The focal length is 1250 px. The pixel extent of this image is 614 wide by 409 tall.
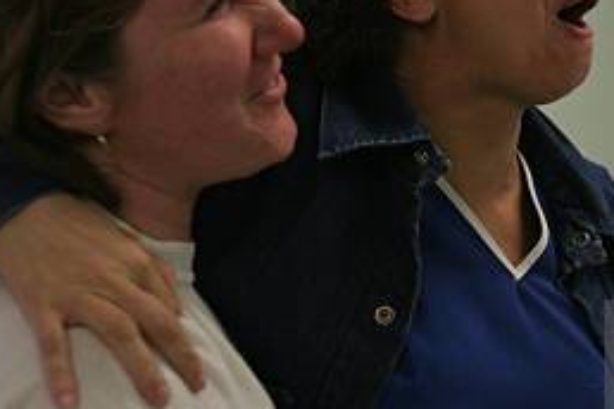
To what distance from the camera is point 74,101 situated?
36.8 inches

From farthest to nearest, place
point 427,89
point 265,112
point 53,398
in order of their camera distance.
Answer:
1. point 427,89
2. point 265,112
3. point 53,398

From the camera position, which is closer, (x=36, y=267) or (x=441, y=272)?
(x=36, y=267)

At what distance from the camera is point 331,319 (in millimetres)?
1071

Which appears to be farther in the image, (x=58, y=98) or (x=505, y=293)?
(x=505, y=293)

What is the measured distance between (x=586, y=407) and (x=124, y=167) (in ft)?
1.50

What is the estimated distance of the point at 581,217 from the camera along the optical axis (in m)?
1.26

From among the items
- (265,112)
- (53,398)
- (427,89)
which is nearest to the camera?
(53,398)

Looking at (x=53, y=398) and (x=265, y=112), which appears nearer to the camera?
(x=53, y=398)

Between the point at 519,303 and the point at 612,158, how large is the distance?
2.49 meters

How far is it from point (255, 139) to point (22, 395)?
10.6 inches

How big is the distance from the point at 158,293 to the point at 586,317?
0.46 m

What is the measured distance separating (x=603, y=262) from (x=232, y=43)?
0.50 metres

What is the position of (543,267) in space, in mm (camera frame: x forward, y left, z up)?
(1200, -230, -62)

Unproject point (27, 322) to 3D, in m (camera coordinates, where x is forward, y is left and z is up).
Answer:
(0.87, 0.18, -0.08)

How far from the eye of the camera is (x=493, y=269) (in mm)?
1155

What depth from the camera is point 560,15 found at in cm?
125

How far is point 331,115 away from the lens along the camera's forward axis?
1165 mm

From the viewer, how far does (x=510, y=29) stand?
48.1 inches

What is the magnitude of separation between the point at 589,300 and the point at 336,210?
0.89 feet

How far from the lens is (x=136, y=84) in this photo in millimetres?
922

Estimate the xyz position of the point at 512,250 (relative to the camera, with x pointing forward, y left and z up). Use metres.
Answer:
(1.21, -0.20, -0.05)

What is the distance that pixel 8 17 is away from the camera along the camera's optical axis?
2.90ft
